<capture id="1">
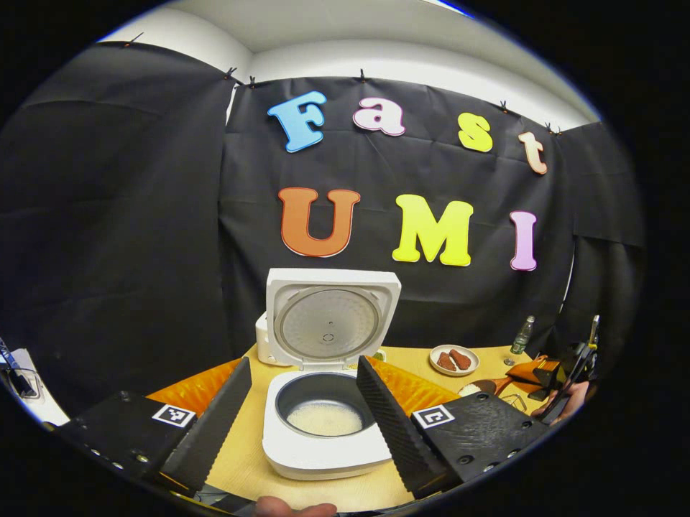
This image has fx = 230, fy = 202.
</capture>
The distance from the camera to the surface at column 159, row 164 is 48.4 centimetres.
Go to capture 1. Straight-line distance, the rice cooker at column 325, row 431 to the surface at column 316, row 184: 85.8 centimetres.
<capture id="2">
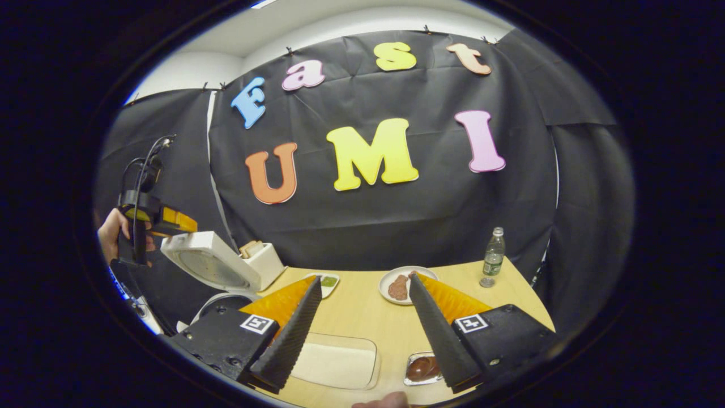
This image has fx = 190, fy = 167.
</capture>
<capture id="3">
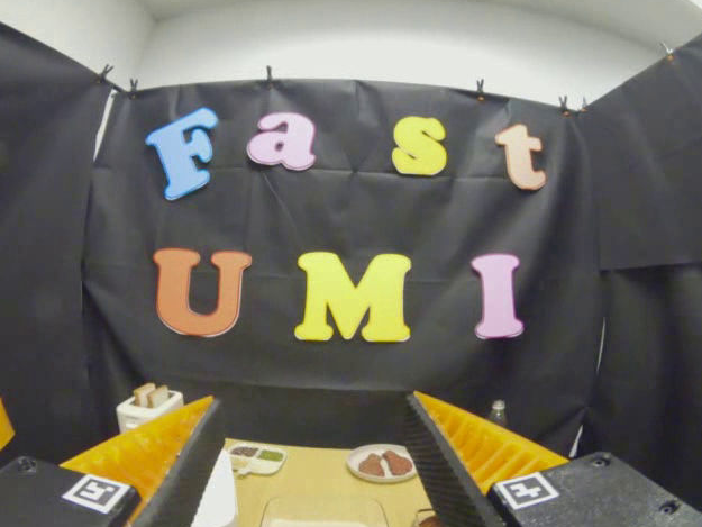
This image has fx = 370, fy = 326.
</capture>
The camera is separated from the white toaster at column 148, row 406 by 72.3 centimetres.
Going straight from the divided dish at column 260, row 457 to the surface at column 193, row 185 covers 95.2 centimetres.
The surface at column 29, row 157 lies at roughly 75.8 centimetres from the camera.
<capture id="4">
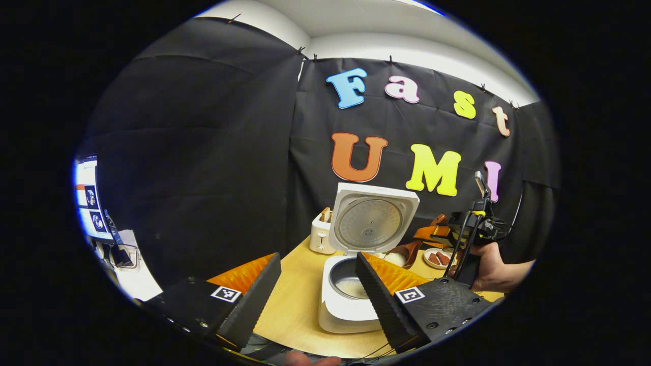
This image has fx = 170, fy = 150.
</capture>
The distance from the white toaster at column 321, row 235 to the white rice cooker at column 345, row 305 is 37.3 centimetres.
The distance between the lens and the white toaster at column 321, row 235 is 59.6 centimetres.
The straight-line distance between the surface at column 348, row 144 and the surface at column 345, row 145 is 2.0 centimetres.
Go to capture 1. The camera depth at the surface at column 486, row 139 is 72.6 centimetres.
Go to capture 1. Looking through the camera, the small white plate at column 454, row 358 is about 63.8 centimetres away.
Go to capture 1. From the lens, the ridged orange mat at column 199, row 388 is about 8.3 centimetres away.
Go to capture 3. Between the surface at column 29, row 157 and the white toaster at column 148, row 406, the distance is 95.9 centimetres.
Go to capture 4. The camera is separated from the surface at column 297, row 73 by 77.6 centimetres.
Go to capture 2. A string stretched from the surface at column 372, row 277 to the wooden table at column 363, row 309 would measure 17.7 centimetres.
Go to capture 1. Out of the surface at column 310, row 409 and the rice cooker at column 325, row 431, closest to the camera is the rice cooker at column 325, row 431.
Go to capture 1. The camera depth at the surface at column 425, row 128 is 76.4 centimetres.
